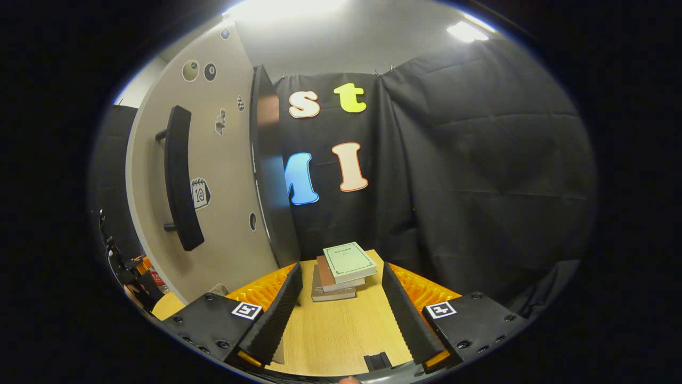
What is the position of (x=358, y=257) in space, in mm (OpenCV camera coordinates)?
(67, 279, 636)

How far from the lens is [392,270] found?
123mm

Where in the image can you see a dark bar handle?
(178, 178)

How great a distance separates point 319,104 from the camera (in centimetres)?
86.8

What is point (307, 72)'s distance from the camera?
0.864m

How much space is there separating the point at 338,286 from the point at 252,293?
548 millimetres

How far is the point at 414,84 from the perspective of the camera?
67.6cm

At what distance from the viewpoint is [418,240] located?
83.9cm

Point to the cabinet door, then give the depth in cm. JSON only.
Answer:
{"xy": [213, 176], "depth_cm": 19.6}

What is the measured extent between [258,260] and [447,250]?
782 millimetres

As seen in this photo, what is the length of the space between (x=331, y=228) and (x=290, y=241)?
355 mm

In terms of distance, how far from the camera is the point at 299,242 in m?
0.860

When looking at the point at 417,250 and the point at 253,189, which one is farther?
the point at 417,250

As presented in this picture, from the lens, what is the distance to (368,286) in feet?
1.889

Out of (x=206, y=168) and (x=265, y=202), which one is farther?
(x=265, y=202)

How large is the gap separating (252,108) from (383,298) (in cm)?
80.2

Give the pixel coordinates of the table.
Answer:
[341,330]

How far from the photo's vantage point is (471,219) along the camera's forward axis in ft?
1.838

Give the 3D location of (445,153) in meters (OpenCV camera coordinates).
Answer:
(0.465, -0.213, 0.639)

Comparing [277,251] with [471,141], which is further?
[471,141]
